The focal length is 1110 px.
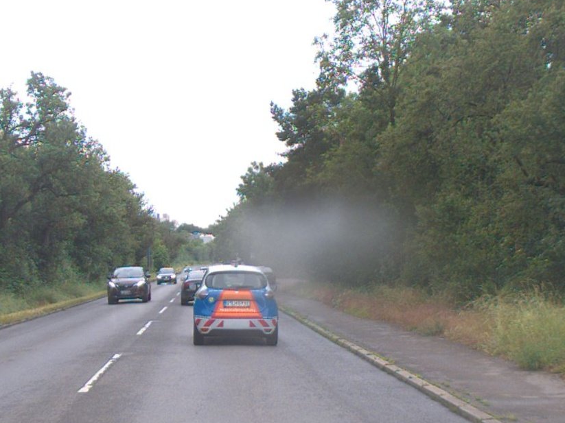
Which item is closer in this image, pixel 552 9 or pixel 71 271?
pixel 552 9

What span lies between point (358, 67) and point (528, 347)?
35.1 m

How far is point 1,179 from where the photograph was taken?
165 ft

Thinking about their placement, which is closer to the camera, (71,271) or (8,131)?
(8,131)

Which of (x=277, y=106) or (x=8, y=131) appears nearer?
(x=8, y=131)

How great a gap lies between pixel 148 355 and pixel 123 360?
985 millimetres

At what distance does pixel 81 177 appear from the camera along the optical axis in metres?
53.3

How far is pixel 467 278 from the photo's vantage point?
1051 inches

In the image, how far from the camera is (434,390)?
44.7ft

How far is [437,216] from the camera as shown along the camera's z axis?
2786 centimetres

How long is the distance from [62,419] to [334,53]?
3956 cm

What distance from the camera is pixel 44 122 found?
5414cm

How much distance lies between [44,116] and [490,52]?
34.1m

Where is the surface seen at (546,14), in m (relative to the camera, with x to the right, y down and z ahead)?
(5.32, -3.81, 22.85)

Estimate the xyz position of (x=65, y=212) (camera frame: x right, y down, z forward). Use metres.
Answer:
(-12.92, 0.02, 65.58)

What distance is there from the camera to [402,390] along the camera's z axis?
552 inches

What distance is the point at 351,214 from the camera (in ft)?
171

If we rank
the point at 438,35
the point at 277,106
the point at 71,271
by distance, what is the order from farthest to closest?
the point at 71,271 > the point at 277,106 > the point at 438,35

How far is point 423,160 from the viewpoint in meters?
24.0

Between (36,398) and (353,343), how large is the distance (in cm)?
907

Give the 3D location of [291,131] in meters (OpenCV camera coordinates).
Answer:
(0.46, -4.19, 61.64)

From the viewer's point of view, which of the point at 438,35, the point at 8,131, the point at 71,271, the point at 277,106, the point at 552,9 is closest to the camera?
the point at 552,9

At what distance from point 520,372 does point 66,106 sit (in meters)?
41.9
